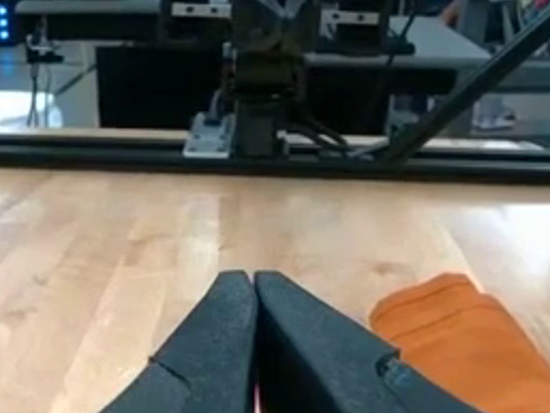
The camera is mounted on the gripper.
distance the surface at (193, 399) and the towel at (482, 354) 13.3 inches
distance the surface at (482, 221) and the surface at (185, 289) 11.9 inches
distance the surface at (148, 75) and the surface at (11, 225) 28.7 inches
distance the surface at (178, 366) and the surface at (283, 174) 26.9 inches
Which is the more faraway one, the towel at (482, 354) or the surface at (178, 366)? the towel at (482, 354)
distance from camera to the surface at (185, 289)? 20.0 inches
